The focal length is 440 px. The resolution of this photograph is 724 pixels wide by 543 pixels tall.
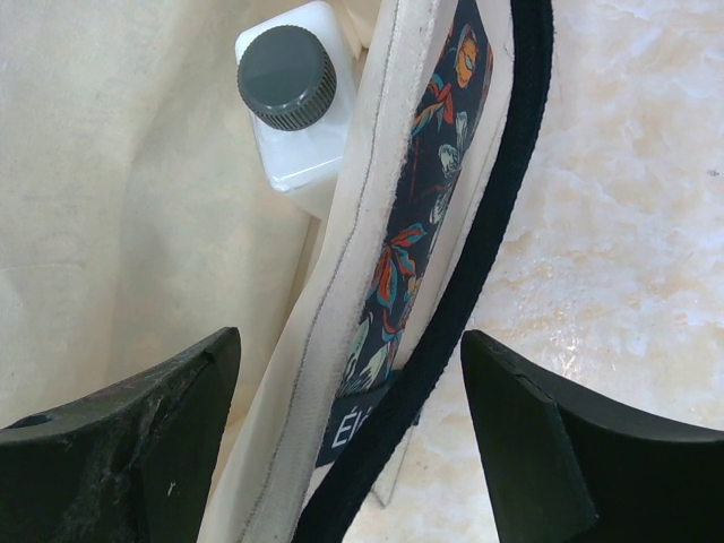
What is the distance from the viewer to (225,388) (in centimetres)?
13.2

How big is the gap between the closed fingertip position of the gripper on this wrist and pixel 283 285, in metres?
0.178

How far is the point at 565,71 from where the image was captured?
306mm

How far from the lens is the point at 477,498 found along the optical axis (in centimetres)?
30.0

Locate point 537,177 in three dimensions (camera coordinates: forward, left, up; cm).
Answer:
(30.6, -12.2, 6.8)

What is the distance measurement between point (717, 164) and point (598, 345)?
0.138 m

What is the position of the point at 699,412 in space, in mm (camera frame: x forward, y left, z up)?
(273, -211, -86)

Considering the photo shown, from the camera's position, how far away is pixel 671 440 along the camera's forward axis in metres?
0.054

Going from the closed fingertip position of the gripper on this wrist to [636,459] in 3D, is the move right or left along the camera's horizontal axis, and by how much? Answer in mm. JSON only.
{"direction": "right", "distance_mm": 40}

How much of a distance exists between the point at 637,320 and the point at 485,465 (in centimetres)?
21.9

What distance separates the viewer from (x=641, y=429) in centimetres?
6.8

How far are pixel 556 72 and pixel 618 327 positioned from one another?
0.180 m

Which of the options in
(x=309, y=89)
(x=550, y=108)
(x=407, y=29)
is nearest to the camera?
(x=407, y=29)

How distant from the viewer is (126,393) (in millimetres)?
90

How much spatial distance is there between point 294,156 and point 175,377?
10.5cm

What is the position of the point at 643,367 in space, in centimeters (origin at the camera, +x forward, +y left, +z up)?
(28.2, -18.1, -5.9)

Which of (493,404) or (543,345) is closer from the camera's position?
(493,404)

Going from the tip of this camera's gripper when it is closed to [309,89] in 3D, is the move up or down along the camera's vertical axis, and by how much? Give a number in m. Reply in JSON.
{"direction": "up", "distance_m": 0.085}

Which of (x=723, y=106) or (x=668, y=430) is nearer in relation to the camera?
(x=668, y=430)

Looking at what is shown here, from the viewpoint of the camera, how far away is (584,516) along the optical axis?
2.79 inches

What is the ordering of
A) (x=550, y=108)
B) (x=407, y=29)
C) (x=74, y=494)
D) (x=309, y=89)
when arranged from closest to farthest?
(x=74, y=494) → (x=407, y=29) → (x=309, y=89) → (x=550, y=108)

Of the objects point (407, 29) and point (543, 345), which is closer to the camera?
point (407, 29)

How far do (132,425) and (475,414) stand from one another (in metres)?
0.094

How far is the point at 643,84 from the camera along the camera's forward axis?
295 mm

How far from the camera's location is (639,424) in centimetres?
7.2

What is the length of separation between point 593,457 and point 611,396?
10.09 inches

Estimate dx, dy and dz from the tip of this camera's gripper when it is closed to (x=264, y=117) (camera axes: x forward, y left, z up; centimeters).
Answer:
(1.4, 3.2, 7.8)
